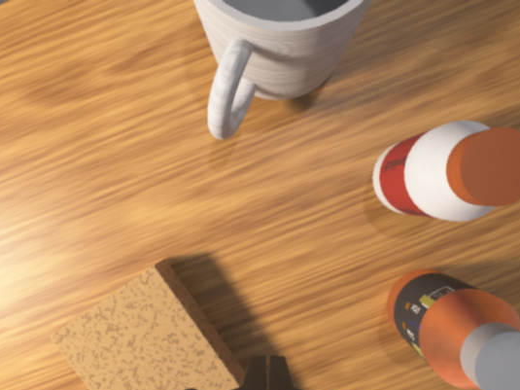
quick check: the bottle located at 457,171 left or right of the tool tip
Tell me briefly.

Right, as far as I can tell.

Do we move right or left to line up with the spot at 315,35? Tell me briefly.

The answer is right.

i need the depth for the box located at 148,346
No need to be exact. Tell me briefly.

Roughly 25 centimetres from the viewpoint.

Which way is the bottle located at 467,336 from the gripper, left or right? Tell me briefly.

Right, as far as I can tell.

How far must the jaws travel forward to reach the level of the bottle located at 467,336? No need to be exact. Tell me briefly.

4 centimetres from the fingertips.

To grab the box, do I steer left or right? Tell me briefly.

left

